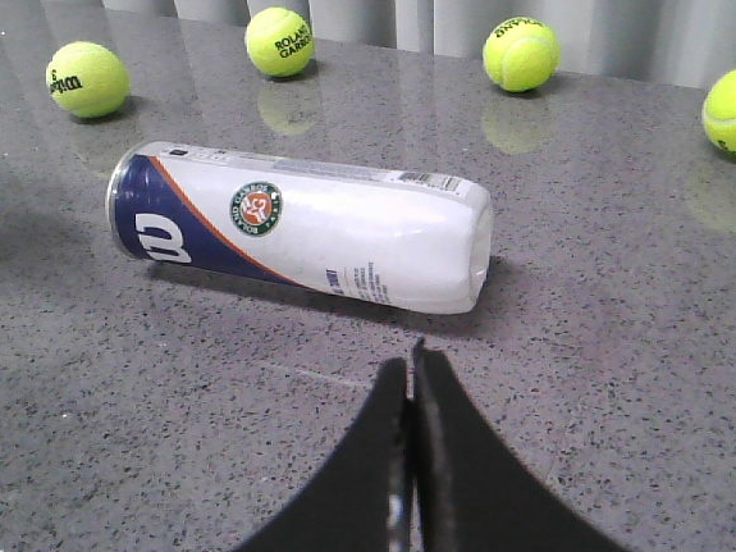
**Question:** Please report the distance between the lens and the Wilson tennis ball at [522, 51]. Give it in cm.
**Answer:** 56.4 centimeters

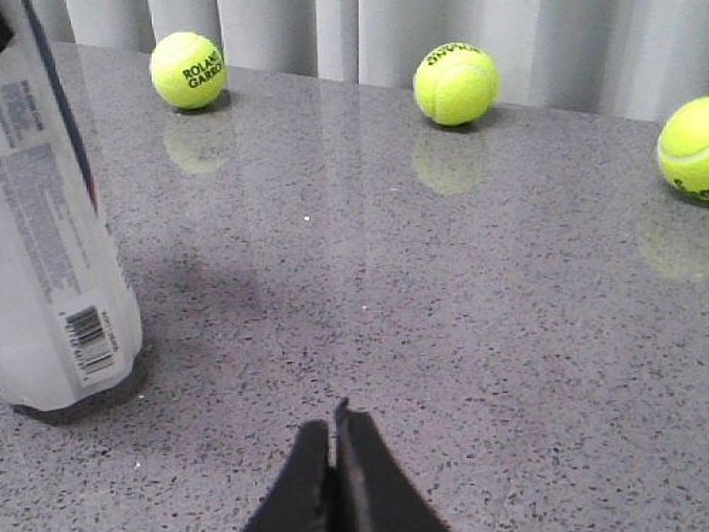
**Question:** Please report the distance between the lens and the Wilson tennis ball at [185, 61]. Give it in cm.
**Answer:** 62.2 centimeters

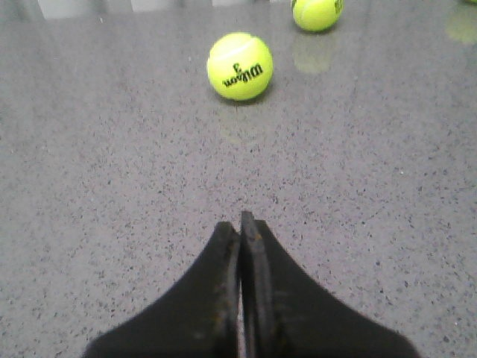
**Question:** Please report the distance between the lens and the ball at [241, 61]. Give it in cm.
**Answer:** 36.3 centimeters

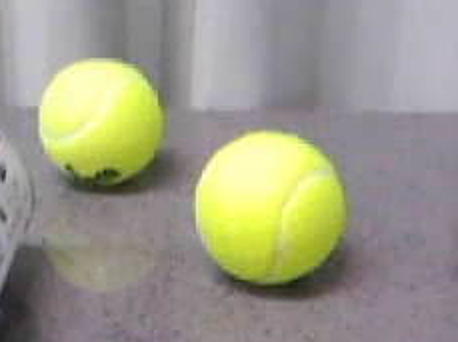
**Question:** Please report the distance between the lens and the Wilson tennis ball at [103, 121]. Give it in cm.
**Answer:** 52.2 centimeters

